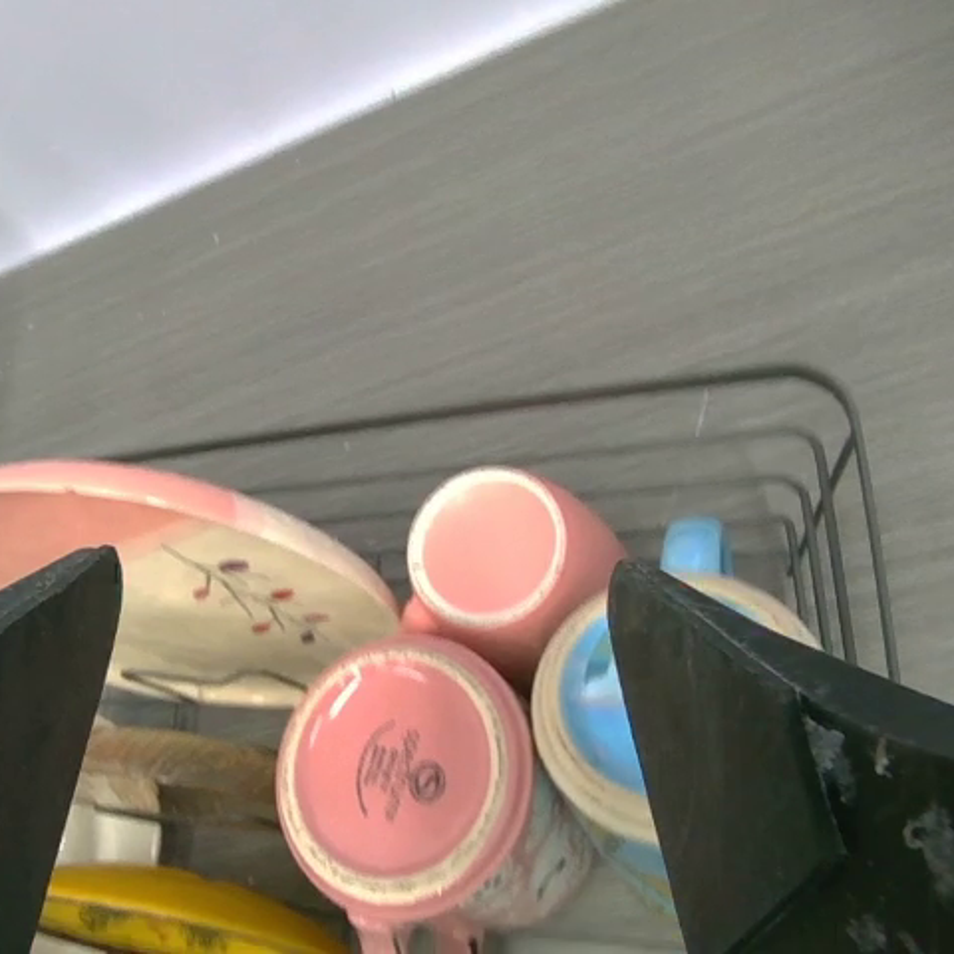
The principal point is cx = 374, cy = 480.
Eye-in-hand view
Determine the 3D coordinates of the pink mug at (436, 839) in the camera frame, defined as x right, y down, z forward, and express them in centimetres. (1.8, 10.6, 25.1)
